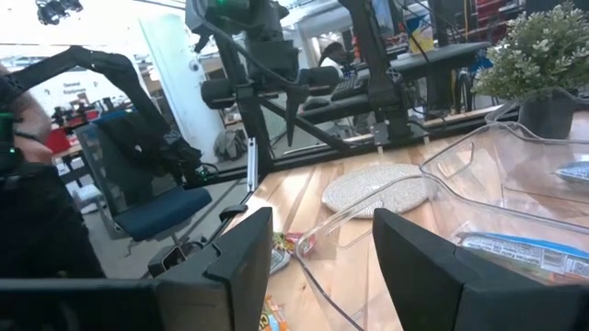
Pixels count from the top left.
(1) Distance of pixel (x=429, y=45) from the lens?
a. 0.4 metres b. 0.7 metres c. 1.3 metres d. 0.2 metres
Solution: c
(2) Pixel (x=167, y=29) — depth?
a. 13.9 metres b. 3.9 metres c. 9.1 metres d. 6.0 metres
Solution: b
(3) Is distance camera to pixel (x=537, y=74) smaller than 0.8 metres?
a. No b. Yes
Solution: b
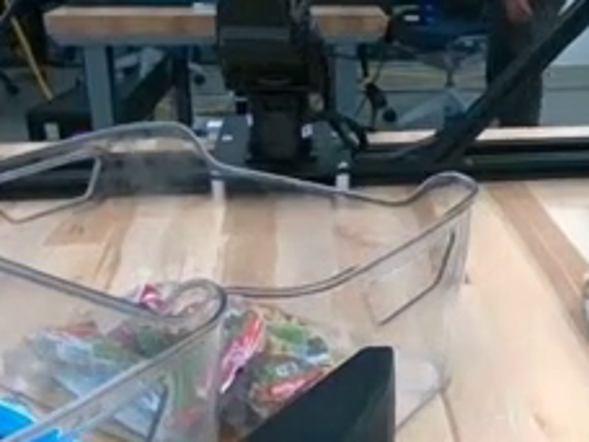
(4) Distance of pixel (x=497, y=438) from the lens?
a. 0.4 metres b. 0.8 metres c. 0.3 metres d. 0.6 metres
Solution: a
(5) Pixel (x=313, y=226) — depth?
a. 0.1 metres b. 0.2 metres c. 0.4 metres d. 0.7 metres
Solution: d
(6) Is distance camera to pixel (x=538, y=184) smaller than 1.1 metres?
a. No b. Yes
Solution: b
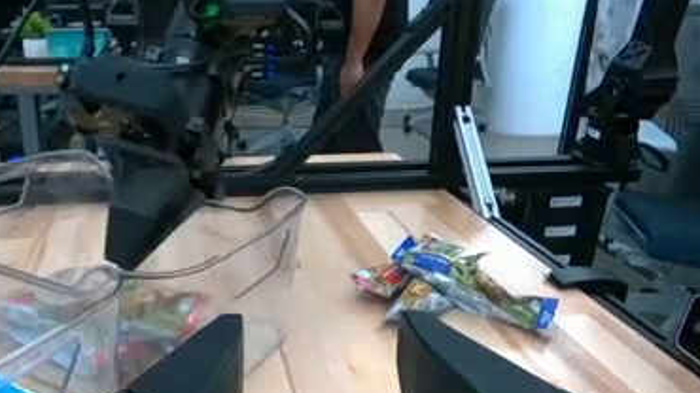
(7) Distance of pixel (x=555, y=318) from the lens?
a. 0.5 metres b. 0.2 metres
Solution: a
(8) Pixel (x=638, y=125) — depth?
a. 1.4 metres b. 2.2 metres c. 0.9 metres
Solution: c
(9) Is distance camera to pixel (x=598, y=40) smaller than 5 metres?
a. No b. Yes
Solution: b
